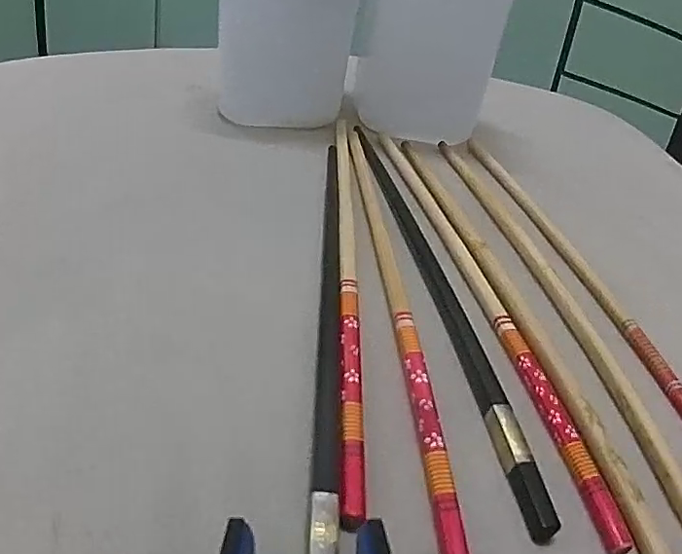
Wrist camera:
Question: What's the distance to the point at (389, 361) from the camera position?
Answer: The point at (389, 361) lies at roughly 0.174 m from the camera.

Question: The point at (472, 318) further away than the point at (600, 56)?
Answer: no

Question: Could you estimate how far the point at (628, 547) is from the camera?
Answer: The camera is separated from the point at (628, 547) by 0.127 m.

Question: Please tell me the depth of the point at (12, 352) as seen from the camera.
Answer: The distance between the lens and the point at (12, 352) is 0.156 m.

